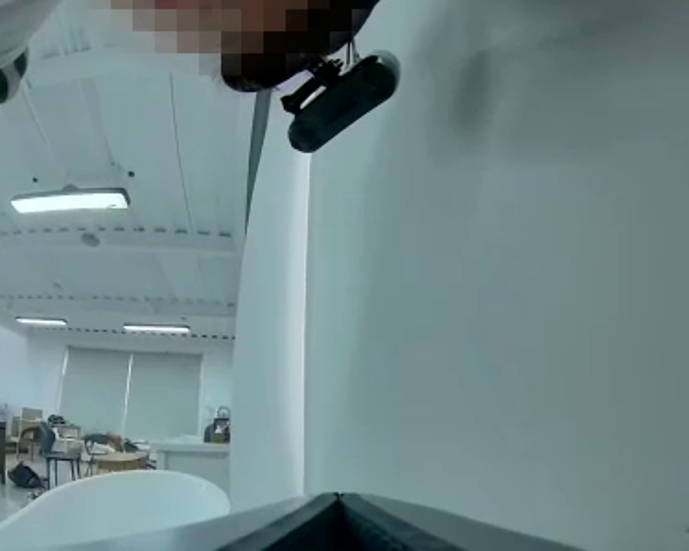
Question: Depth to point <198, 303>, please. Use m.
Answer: Roughly 3.98 metres.

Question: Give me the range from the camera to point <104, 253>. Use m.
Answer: Roughly 2.70 metres.

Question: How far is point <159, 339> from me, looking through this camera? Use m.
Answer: Roughly 4.58 metres.

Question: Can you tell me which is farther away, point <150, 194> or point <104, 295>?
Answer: Point <104, 295>.

